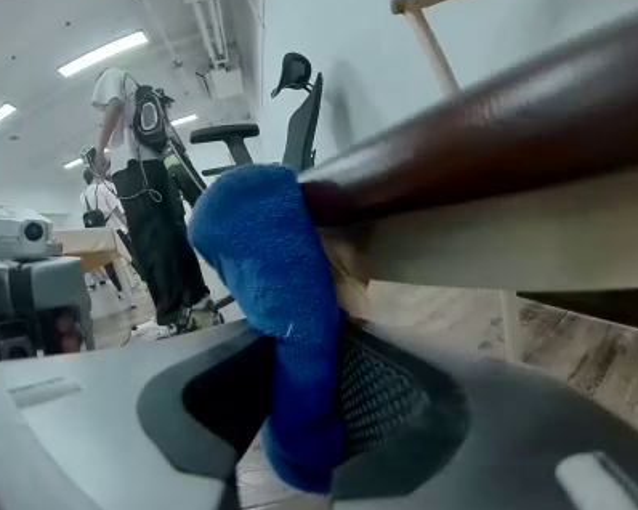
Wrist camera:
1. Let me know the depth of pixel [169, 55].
About 101.5 inches.
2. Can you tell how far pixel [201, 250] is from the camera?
About 3.6 inches.
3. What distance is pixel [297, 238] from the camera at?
About 3.5 inches.
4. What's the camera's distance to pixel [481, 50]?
About 13.5 inches.
